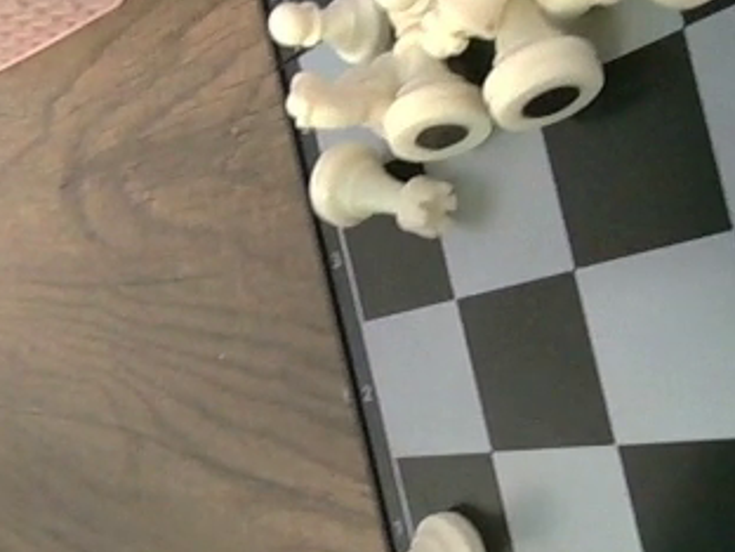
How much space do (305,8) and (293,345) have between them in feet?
0.366

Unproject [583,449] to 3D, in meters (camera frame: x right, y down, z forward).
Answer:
(0.039, 0.032, 0.166)

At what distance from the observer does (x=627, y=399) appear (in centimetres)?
15.7

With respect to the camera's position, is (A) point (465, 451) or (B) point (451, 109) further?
(A) point (465, 451)

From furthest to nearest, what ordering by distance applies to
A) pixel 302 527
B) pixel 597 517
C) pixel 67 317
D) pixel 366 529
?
1. pixel 67 317
2. pixel 302 527
3. pixel 366 529
4. pixel 597 517

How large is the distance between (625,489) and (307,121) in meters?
0.087

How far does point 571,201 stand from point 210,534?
21.2cm

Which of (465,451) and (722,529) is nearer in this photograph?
(722,529)

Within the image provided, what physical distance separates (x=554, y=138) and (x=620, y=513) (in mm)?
67

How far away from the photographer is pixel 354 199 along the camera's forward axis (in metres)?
0.186

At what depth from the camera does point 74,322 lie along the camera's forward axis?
0.388m

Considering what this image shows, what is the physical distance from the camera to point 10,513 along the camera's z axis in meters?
0.502

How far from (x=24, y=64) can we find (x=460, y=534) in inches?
11.56

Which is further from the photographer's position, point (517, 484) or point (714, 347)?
point (517, 484)

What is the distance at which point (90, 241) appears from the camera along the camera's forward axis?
1.191 ft

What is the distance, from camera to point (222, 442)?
30.6cm

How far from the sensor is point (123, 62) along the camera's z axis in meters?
0.319

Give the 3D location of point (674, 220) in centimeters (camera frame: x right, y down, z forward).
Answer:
(4.9, -0.9, 14.5)

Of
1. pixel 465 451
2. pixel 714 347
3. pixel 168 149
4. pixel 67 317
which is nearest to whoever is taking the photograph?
pixel 714 347

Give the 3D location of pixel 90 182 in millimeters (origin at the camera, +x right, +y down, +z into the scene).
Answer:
(-105, -35, 355)

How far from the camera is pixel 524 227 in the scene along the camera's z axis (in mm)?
170

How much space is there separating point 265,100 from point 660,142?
5.42 inches

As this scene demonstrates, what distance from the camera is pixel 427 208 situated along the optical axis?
0.177 m
